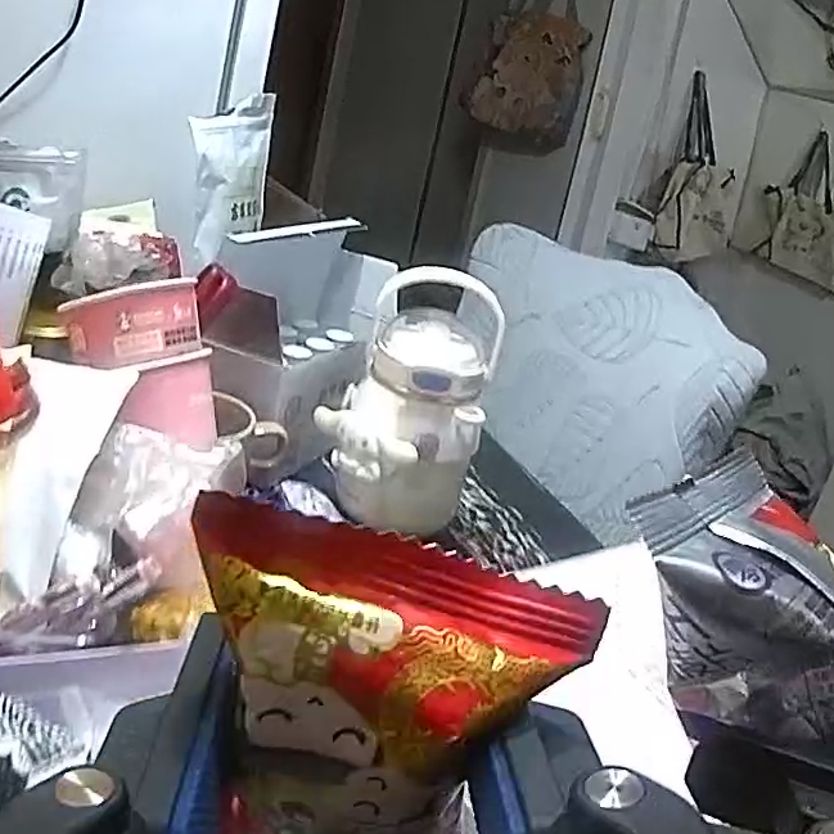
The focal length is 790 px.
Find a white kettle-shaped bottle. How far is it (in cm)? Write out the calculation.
Pixel: (409, 414)
Edge pixels: (359, 380), (483, 425)
Size in pixels = sqrt((483 - 359)^2 + (425 - 380)^2) = 132 px
Physical size: about 9.4 cm
Distance from the camera = focal length * physical size / size in pixels = 790 * 9.4 / 132 = 56.3 cm
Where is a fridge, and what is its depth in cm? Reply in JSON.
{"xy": [84, 54], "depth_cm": 83.1}
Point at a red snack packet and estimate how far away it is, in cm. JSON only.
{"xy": [383, 672], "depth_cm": 8.6}
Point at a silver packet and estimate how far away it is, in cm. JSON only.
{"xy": [781, 659], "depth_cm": 11.9}
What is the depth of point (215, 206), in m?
0.611
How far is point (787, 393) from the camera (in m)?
1.988
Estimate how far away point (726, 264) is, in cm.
219.9
